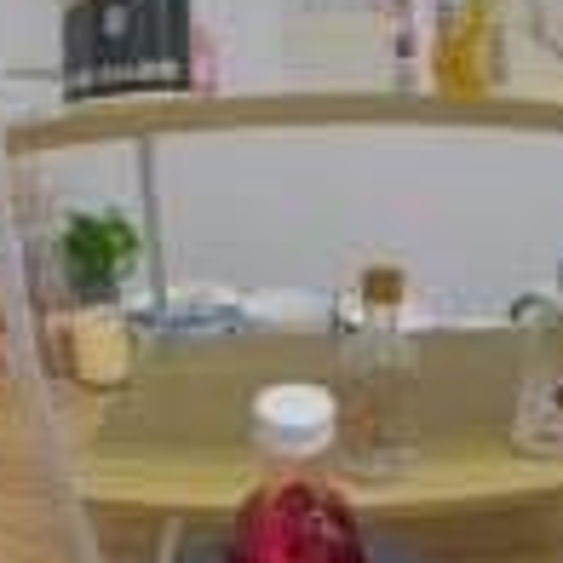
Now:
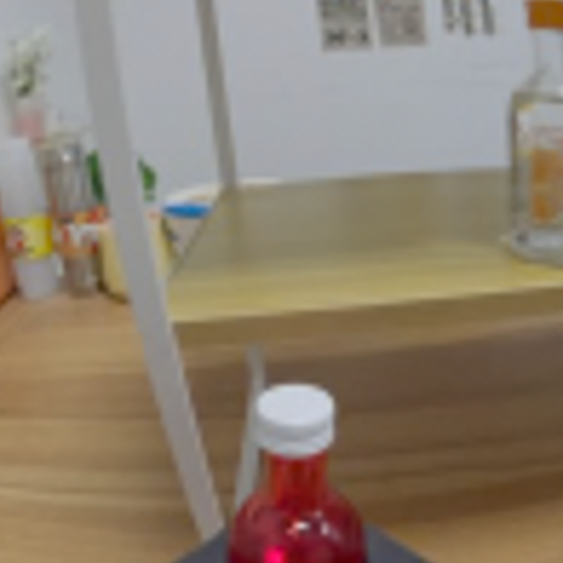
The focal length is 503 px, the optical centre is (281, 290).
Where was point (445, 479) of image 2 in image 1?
out of view
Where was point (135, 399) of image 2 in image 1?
hidden
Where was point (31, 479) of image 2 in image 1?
out of view
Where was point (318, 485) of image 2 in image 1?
on the gripper
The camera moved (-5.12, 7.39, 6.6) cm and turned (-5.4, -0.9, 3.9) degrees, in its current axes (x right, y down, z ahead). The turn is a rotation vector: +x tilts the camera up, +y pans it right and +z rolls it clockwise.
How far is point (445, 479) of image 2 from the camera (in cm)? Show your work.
Match in image 1: out of view, so can't triangulate
Depth by eye ≈ 27.8 cm
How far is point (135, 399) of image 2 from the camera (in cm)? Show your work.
Match in image 1: hidden, so can't triangulate
Depth by eye ≈ 39.3 cm
